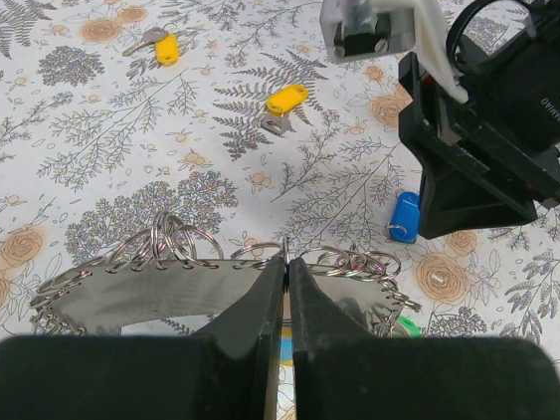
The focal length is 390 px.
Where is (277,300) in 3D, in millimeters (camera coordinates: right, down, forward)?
(-1, 24, 103)

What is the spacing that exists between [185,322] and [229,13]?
13.71 inches

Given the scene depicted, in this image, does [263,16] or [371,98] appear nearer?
[371,98]

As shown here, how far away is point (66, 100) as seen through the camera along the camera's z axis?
1.176ft

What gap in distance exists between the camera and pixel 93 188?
1.019 ft

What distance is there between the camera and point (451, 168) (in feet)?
0.684

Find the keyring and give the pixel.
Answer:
(284, 249)

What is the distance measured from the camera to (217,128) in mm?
350

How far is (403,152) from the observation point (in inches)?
13.66

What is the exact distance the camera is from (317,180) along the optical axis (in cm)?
32.6

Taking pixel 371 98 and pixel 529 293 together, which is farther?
pixel 371 98

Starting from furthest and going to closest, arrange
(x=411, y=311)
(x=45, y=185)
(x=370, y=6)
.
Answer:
1. (x=45, y=185)
2. (x=411, y=311)
3. (x=370, y=6)

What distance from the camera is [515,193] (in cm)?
20.4

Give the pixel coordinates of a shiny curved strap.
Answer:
[153,287]

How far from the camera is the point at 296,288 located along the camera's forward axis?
0.362ft

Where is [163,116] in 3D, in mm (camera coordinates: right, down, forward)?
(-105, -84, 354)

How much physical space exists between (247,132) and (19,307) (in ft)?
0.708

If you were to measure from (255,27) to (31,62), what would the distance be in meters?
0.226

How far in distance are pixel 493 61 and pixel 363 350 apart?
7.65 inches
